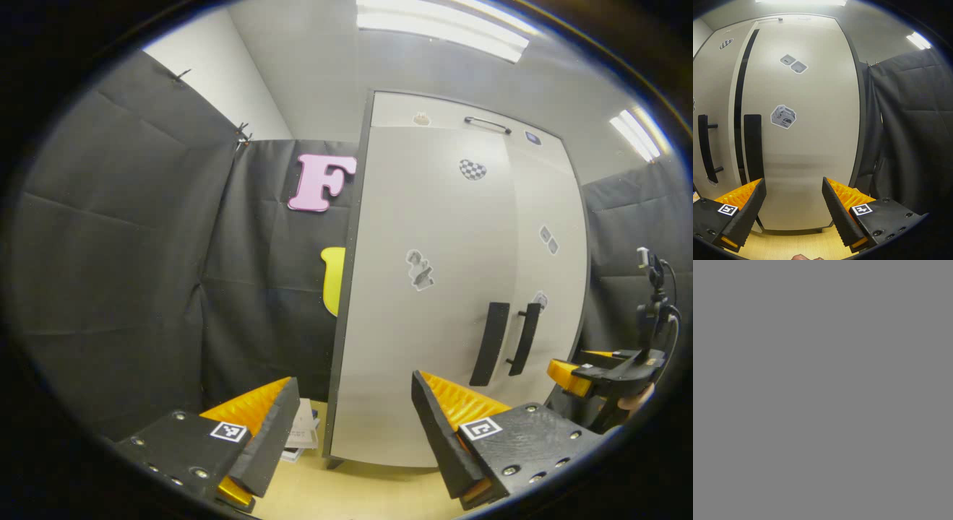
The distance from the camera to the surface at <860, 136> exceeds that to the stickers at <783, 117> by 5.8 centimetres.
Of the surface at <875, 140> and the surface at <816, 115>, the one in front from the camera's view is the surface at <816, 115>.
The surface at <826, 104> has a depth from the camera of 21.9 centimetres.
